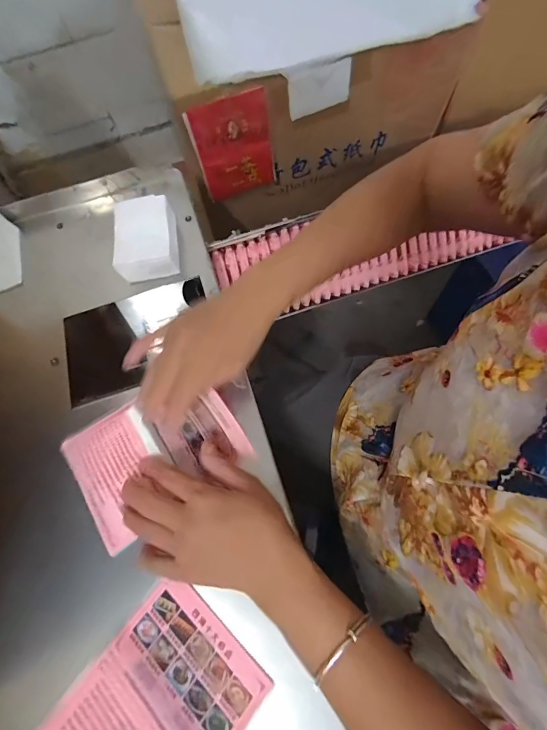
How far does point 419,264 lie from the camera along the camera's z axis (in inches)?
21.29

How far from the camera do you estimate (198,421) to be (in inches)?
14.89

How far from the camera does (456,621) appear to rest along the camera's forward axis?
24.5cm

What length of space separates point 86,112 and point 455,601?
104.5cm

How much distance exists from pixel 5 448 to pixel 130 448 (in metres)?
0.166

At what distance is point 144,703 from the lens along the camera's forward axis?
0.312 m

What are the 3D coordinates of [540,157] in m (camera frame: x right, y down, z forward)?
(0.171, -0.134, 0.216)

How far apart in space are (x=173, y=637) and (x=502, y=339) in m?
0.349

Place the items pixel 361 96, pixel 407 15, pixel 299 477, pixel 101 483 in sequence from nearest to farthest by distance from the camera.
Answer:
pixel 101 483
pixel 299 477
pixel 361 96
pixel 407 15

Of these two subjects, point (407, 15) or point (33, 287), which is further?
point (407, 15)

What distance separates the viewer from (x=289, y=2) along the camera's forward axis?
62.1 centimetres

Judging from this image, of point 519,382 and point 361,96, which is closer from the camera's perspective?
point 519,382

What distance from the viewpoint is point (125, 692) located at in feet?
1.030

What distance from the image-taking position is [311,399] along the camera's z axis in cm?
47.0

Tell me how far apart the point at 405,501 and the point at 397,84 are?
2.059 ft

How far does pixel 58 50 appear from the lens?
0.643 m

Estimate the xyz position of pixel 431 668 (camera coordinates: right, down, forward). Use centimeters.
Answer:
(14.3, 27.1, 35.6)

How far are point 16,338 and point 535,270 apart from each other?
563 mm

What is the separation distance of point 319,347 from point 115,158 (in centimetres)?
79.3

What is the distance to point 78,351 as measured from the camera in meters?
0.510

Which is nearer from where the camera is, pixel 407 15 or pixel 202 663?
pixel 202 663

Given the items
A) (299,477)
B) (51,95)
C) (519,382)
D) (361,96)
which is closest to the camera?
(519,382)

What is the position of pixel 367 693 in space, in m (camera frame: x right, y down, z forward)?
(0.064, 0.220, 0.269)
